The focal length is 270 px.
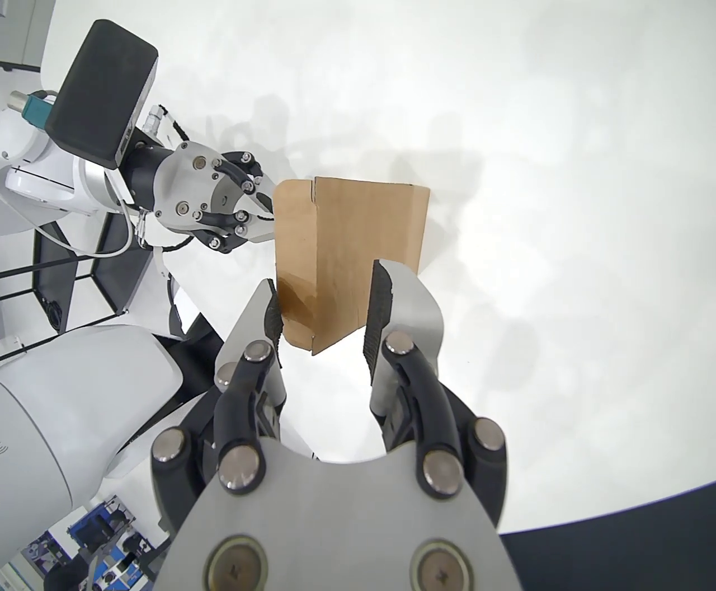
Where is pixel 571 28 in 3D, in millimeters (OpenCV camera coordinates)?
(154, -173, 157)

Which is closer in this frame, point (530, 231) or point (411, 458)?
point (411, 458)

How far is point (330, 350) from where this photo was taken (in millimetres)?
324

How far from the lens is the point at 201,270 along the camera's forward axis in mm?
373

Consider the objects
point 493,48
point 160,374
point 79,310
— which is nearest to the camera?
point 493,48

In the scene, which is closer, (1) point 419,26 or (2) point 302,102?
(1) point 419,26

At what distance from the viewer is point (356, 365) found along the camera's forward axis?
315mm

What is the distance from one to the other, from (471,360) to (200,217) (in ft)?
0.887

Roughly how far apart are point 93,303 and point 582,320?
2.477 meters

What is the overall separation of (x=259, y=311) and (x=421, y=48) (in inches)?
9.17

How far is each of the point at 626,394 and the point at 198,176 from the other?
0.400 metres

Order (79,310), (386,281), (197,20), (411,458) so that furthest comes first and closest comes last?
(79,310)
(197,20)
(386,281)
(411,458)

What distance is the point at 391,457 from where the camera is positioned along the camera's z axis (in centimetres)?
6.0

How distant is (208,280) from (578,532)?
1.780ft

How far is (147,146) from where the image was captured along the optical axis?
8.58 inches

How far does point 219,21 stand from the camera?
0.251 metres

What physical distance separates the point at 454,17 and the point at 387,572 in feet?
0.959

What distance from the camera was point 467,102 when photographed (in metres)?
0.196

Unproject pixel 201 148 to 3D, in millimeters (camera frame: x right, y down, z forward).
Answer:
(-115, -109, 211)

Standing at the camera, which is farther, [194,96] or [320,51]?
[194,96]

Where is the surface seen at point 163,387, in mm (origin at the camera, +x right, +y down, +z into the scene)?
(-288, 163, 419)

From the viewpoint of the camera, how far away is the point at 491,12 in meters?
0.172

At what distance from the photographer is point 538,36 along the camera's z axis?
0.166 m
